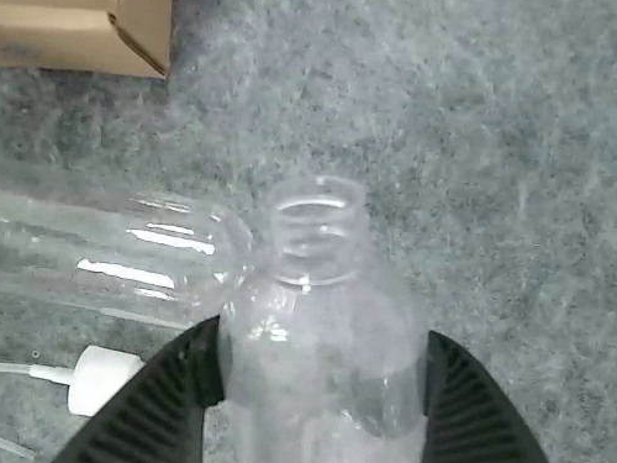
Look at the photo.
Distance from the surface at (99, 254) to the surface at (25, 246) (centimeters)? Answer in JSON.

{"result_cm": 2.6}

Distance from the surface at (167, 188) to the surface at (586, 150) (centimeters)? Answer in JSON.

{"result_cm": 15.1}

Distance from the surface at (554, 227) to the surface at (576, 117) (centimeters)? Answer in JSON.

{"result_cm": 4.0}

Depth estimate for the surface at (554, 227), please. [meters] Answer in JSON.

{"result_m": 0.200}

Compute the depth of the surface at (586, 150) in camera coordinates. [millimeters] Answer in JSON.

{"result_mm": 200}

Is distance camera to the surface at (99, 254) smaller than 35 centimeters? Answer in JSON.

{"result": true}

